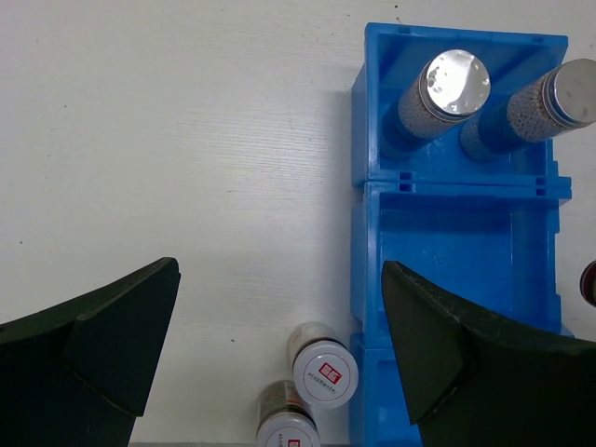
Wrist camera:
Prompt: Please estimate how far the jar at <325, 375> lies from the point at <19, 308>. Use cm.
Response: Somewhere around 35.3 centimetres.

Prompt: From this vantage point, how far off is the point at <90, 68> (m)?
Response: It's roughly 0.432 metres from the lens.

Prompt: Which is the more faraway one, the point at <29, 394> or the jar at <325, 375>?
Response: the jar at <325, 375>

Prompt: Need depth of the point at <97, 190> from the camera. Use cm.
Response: It's roughly 42.4 centimetres from the lens.

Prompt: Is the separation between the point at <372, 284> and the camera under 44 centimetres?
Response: Yes.

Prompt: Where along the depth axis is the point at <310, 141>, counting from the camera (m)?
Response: Roughly 0.447 metres.

